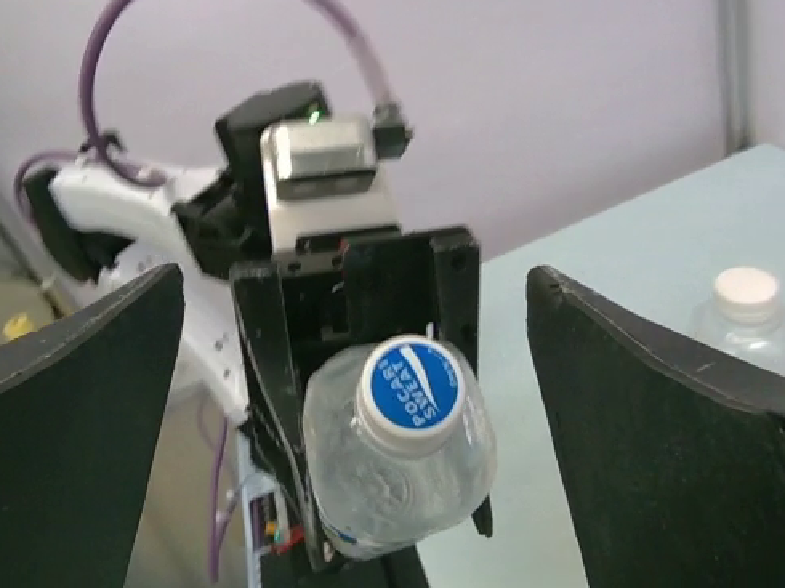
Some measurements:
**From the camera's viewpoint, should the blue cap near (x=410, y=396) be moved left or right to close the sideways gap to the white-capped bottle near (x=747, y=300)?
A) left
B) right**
B)

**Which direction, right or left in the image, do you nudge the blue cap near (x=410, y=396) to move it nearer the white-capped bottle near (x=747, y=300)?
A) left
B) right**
B)

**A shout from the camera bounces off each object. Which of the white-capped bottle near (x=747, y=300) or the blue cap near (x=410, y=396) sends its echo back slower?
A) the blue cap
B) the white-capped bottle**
B)

